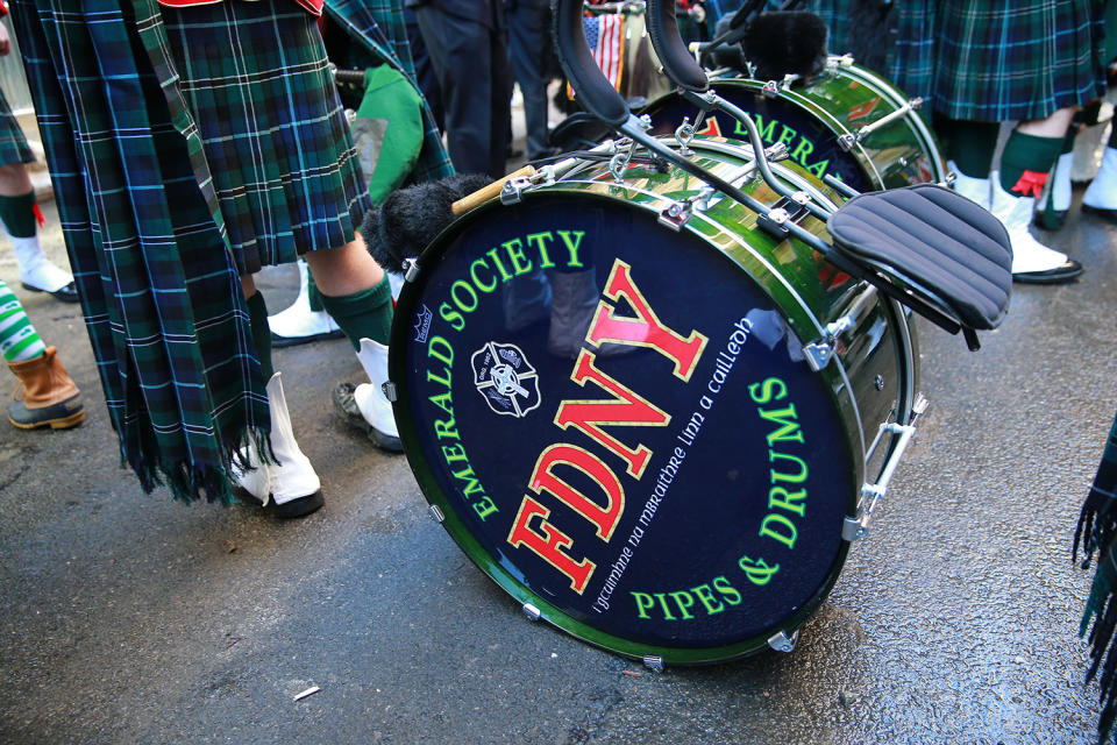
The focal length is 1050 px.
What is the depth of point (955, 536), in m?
1.66
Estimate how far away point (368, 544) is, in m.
1.73
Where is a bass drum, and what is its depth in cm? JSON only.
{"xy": [646, 408], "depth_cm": 126.9}
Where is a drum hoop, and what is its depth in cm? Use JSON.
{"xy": [520, 588], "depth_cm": 152.0}
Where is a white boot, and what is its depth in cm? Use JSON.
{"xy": [286, 469], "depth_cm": 177.8}
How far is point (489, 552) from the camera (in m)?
1.54
